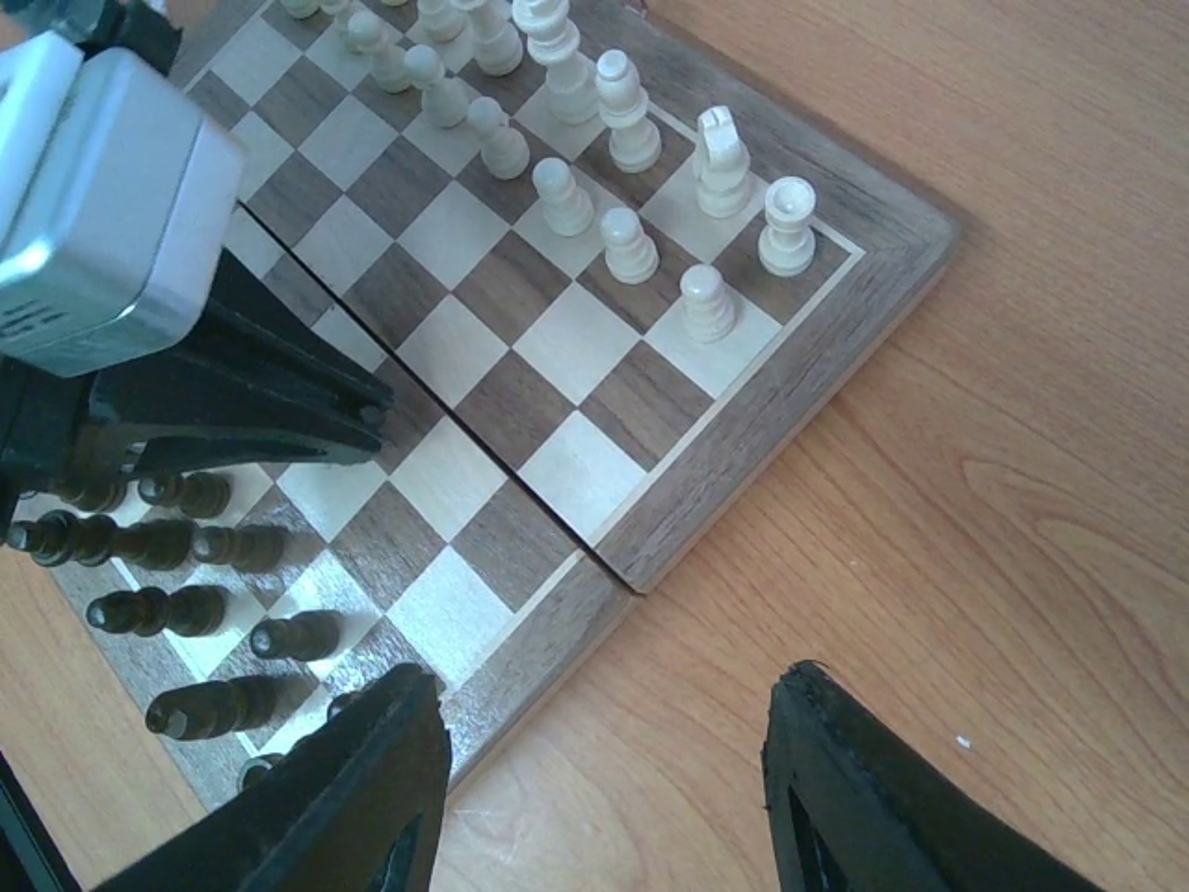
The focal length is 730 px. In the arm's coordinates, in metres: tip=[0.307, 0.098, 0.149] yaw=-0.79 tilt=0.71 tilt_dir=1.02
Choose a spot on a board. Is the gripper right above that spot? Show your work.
Board: pixel (448, 575)
Where the gripper would land: (695, 656)
Error right in the picture ≈ -0.073 m
Error up in the picture ≈ 0.024 m
Picture right, in the arm's axes = (cos(yaw), sin(yaw)) = (cos(-0.79), sin(-0.79)) = (0.704, -0.710)
Picture up, in the arm's axes = (-sin(yaw), cos(yaw)) = (0.710, 0.704)
Move = error right × picture right + error up × picture up = -0.073 × (0.704, -0.710) + 0.024 × (0.710, 0.704) = (-0.034, 0.069) m
Goal = tip + move = (0.307, 0.098) + (-0.034, 0.069) = (0.273, 0.167) m
Length of the move = √((-0.034)² + 0.069²) = 0.077 m
Lined up (within 0.02 m)? 0.077 ≥ 0.02, so no
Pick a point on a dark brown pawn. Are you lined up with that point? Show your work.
Dark brown pawn: pixel (199, 493)
Where the gripper would land: (695, 656)
Error right in the picture ≈ -0.157 m
Error up in the picture ≈ 0.050 m
Picture right, in the arm's axes = (cos(yaw), sin(yaw)) = (cos(-0.79), sin(-0.79)) = (0.704, -0.710)
Picture up, in the arm's axes = (-sin(yaw), cos(yaw)) = (0.710, 0.704)
Move = error right × picture right + error up × picture up = -0.157 × (0.704, -0.710) + 0.050 × (0.710, 0.704) = (-0.075, 0.147) m
Goal = tip + move = (0.307, 0.098) + (-0.075, 0.147) = (0.232, 0.245) m
Length of the move = √((-0.075)² + 0.147²) = 0.165 m
Lined up (within 0.02 m)? 0.165 ≥ 0.02, so no
